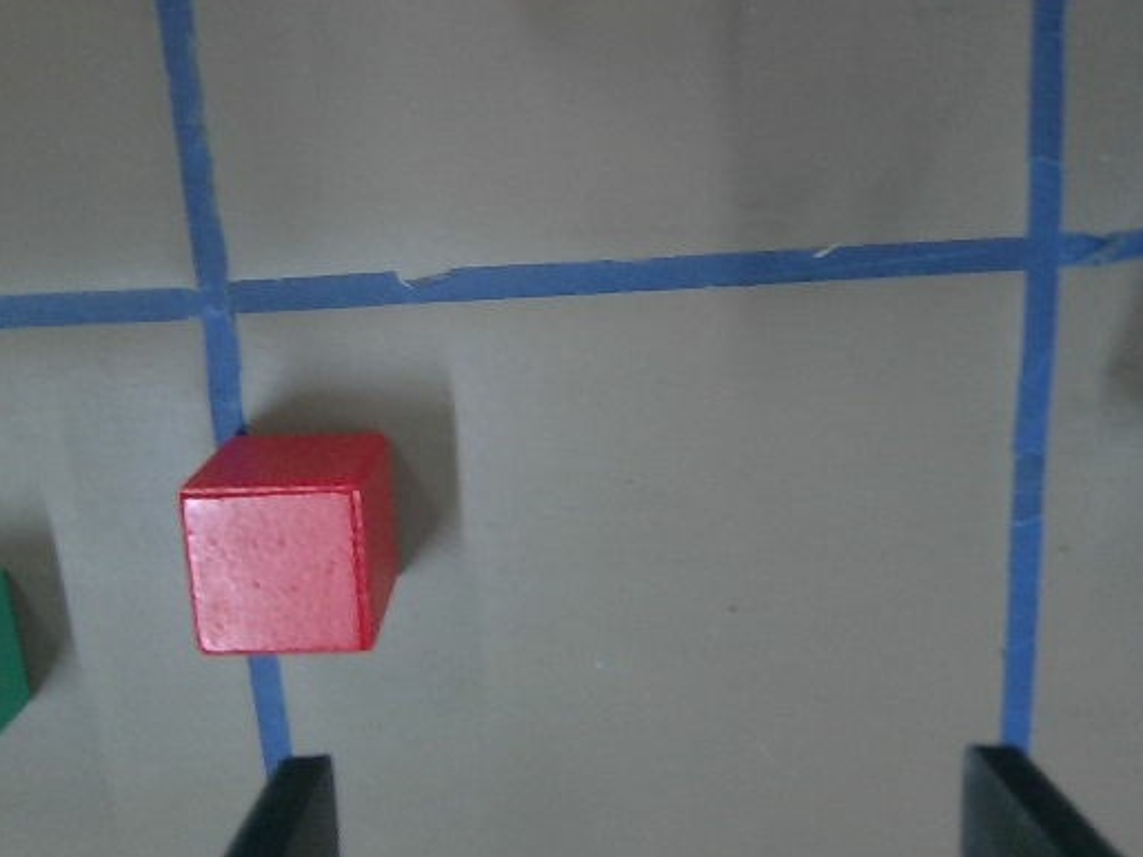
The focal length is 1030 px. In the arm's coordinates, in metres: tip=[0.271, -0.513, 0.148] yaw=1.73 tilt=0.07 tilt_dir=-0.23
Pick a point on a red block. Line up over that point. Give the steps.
Red block: at (287, 513)
Where the gripper would land: (619, 493)
Error right in the picture ≈ -0.089 m
Error up in the picture ≈ 0.010 m
Picture right, in the arm's axes = (cos(yaw), sin(yaw)) = (cos(1.73), sin(1.73)) = (-0.159, 0.987)
Picture up, in the arm's axes = (-sin(yaw), cos(yaw)) = (-0.987, -0.159)
Move = error right × picture right + error up × picture up = -0.089 × (-0.159, 0.987) + 0.010 × (-0.987, -0.159) = (0.004, -0.089) m
Target = tip + move = (0.271, -0.513) + (0.004, -0.089) = (0.275, -0.602) m
Length of the move = √(0.004² + (-0.089)²) = 0.089 m
Lined up to begin with (within 0.02 m)? 0.089 ≥ 0.02, so no
